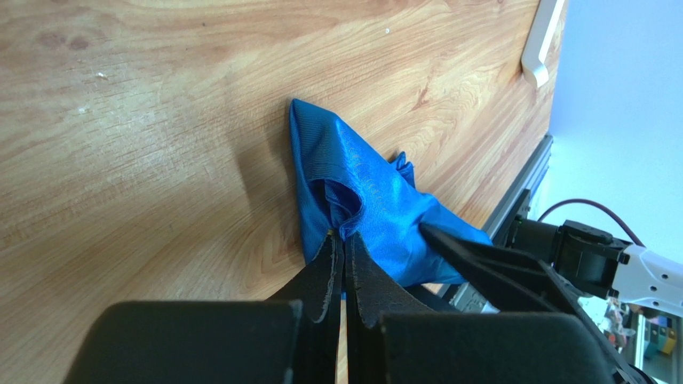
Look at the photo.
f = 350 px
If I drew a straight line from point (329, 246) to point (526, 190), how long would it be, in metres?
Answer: Around 0.556 metres.
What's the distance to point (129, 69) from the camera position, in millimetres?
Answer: Point (129, 69) sits about 96 millimetres away.
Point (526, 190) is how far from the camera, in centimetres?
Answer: About 58.1 centimetres.
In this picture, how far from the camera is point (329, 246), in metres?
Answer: 0.120 metres from the camera.
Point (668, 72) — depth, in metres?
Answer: Approximately 0.544 metres.
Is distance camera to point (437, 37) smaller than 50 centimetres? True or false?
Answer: true
